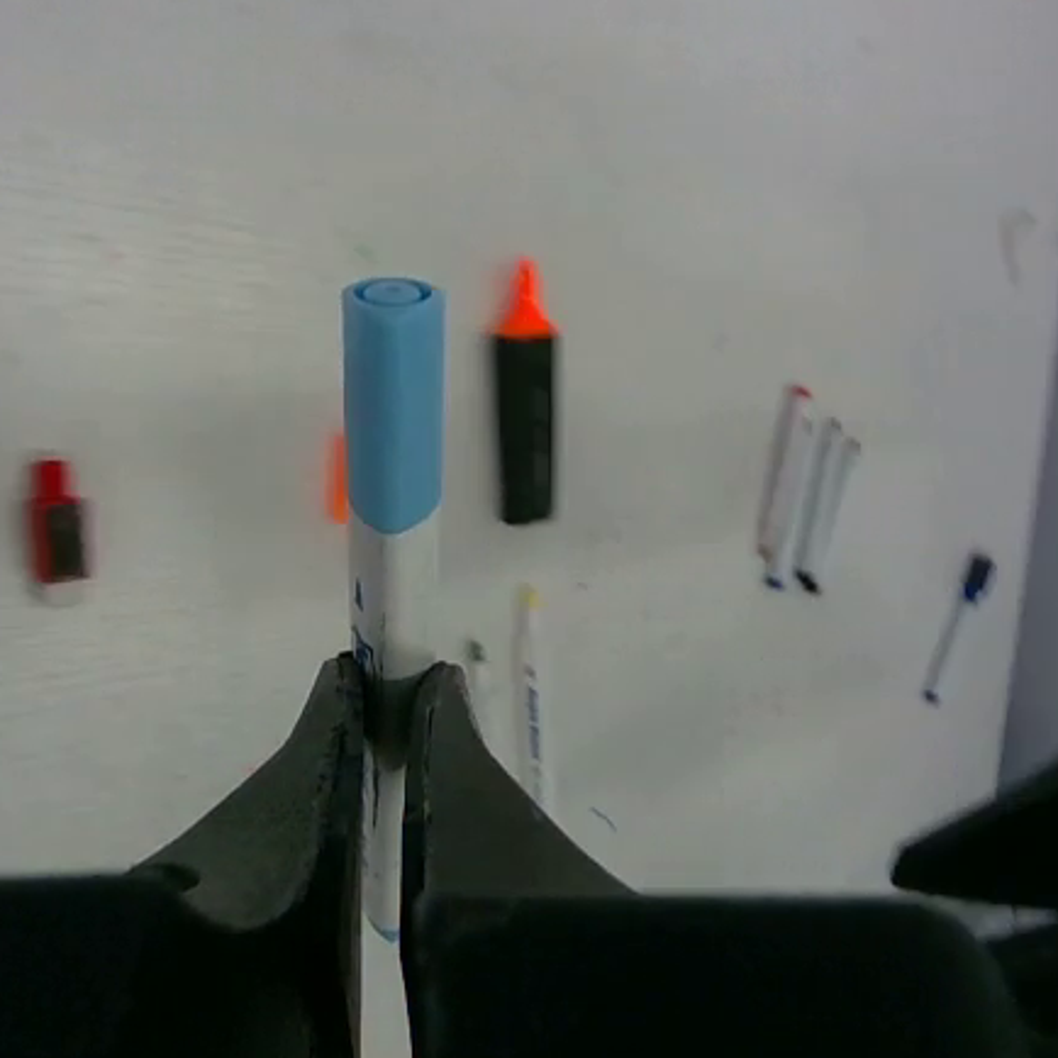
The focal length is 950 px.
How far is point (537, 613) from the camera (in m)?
0.391
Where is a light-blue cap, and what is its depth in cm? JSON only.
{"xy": [393, 315], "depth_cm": 10.3}
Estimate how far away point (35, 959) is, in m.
0.032
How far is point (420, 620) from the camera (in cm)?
13.0
